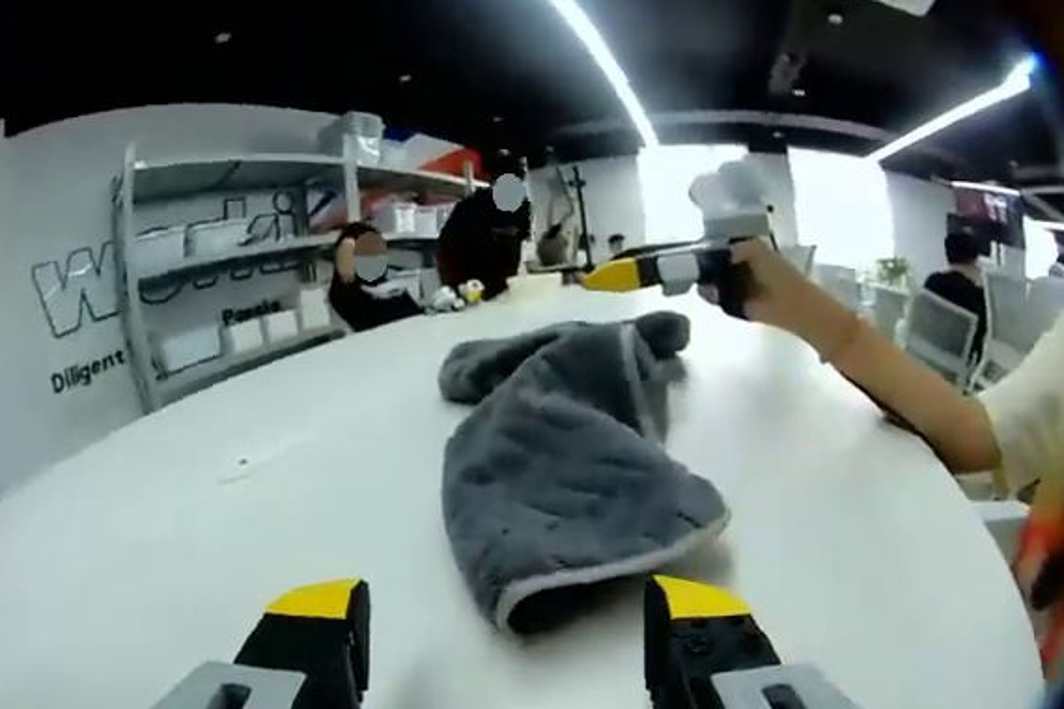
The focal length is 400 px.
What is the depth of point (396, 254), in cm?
354.6
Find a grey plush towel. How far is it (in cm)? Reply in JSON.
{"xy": [564, 493], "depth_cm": 16.9}
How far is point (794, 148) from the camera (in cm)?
369.8
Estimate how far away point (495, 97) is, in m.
3.152
